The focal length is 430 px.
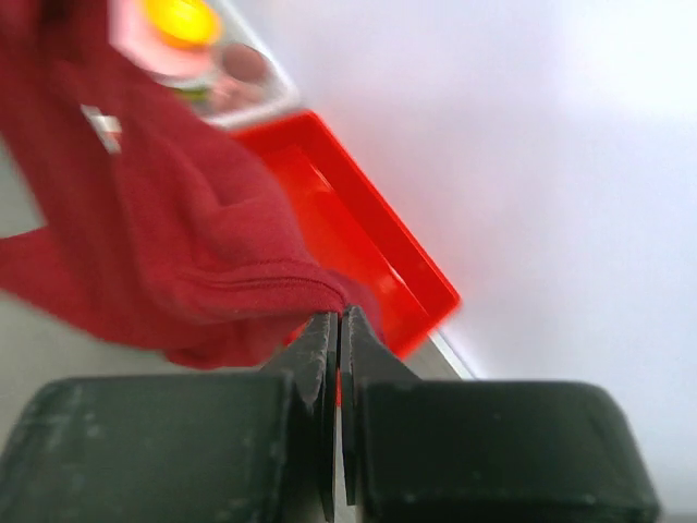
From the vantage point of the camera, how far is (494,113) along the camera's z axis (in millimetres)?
534

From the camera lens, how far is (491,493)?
0.099 ft

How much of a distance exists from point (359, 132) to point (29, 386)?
1.866 feet

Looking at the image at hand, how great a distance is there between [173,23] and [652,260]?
2.535ft

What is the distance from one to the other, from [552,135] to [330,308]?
1.540ft

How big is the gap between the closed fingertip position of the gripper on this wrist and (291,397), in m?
0.107

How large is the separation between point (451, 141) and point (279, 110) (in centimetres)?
30.3

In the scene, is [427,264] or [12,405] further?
[427,264]

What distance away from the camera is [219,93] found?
64.9 cm

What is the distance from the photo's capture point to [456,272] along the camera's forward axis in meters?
0.698

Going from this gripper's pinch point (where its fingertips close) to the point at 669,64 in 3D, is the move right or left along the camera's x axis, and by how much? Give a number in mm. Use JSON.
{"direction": "right", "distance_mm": 303}

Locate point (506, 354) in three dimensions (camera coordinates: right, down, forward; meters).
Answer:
(0.258, 0.154, 0.698)

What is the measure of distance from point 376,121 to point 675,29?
0.386m

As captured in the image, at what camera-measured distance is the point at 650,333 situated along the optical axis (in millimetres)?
518

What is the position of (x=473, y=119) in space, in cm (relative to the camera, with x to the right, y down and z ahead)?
(16.2, -18.6, 55.9)

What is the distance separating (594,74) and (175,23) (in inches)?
24.72

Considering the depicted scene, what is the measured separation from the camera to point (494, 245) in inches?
24.52

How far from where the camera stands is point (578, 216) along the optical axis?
1.699 feet

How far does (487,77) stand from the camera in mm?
521

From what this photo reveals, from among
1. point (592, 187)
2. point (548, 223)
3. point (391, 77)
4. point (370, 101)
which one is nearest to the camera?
point (592, 187)

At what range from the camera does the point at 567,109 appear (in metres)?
0.473

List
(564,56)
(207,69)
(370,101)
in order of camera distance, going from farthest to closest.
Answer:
(207,69) → (370,101) → (564,56)

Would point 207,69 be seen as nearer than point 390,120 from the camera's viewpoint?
No

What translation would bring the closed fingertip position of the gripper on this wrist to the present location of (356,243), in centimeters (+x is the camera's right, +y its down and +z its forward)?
(1.4, -4.9, 61.5)

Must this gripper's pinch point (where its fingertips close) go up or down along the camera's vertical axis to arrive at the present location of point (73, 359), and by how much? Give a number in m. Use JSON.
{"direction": "down", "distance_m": 0.100}

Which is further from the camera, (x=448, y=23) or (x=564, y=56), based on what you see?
(x=448, y=23)

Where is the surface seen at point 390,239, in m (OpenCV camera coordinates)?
(0.070, -0.038, 0.746)
